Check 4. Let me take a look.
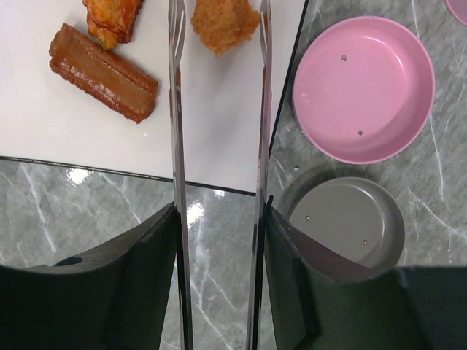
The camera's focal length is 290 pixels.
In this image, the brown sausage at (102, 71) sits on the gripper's left.
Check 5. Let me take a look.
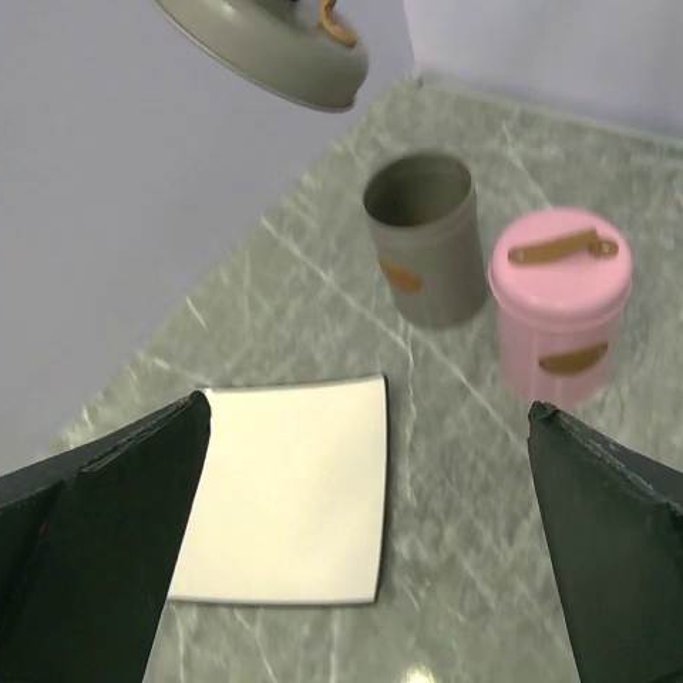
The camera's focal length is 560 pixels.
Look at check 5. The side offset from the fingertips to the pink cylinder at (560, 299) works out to 0.128m to the right.
